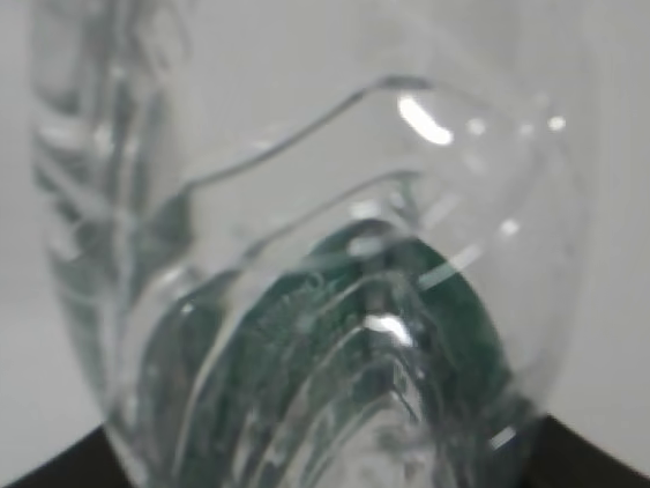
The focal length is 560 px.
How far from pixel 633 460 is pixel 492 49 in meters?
0.303

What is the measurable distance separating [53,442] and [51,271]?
0.356ft

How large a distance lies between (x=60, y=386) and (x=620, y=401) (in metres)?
0.377

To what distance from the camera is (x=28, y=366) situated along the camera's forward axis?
12.30 inches

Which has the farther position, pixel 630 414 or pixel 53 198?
pixel 630 414

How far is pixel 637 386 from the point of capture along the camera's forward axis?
0.408 meters

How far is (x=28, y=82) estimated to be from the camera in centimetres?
27.7

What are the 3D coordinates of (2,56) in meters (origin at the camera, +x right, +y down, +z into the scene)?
(-0.147, -0.086, 0.259)

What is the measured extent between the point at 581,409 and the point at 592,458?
1.275ft

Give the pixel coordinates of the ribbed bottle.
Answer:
[303,266]

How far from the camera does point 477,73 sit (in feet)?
1.232

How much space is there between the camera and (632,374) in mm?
410

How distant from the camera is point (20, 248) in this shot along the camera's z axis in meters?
0.291

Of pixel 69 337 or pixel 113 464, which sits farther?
pixel 69 337

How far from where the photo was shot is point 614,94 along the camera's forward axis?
1.317 ft

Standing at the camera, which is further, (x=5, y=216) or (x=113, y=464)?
(x=5, y=216)

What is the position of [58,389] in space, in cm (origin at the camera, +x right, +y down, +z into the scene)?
(-15.5, 8.4, 33.5)

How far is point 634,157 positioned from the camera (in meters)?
0.404
